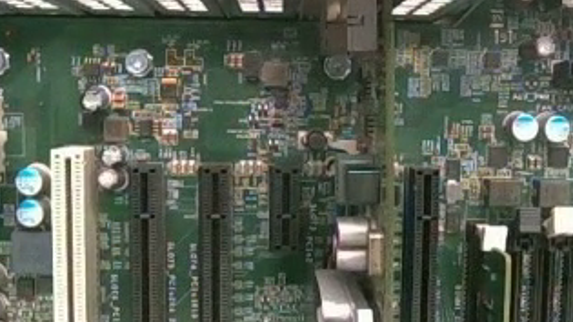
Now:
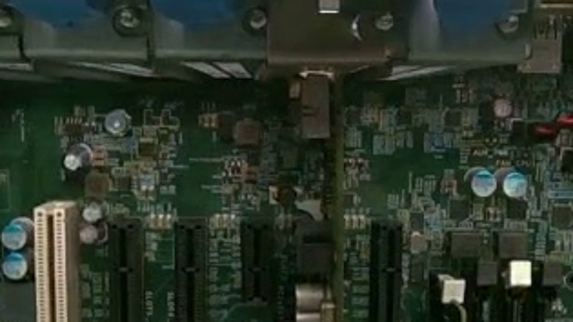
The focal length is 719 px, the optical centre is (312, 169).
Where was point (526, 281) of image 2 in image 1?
[571, 228]
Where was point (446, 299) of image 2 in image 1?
[487, 247]
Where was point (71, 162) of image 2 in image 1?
[90, 102]
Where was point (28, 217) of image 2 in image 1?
[43, 163]
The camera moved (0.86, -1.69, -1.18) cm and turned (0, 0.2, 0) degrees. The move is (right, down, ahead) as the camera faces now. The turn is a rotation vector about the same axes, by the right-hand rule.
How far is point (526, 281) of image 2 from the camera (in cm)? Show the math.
In image 1: (571, 228)
Lens distortion: small
With the camera's turn undone = (571, 228) rotated by (0, -0.2, 0) degrees = (568, 228)
Disparity in y = 228 − 281 = -53 px
Pixels from centre = 228 − 169 = 59 px
Depth = (focal length × move down − pixels from centre × move ahead) / disparity = (719 × (-1.69) − 59 × (-1.18)) / (-53) = (-1215.11 − (-69.62)) / (-53) = -1145.49 / (-53) = 21.6 cm
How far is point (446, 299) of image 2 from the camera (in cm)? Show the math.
In image 1: (487, 247)
Lens distortion: small
With the camera's turn undone = (487, 247) rotated by (0, -0.2, 0) degrees = (484, 247)
Disparity in y = 247 − 299 = -52 px
Pixels from centre = 247 − 169 = 78 px
Depth = (focal length × move down − pixels from centre × move ahead) / disparity = (719 × (-1.69) − 78 × (-1.18)) / (-52) = (-1215.11 − (-92.04)) / (-52) = -1123.07 / (-52) = 21.6 cm
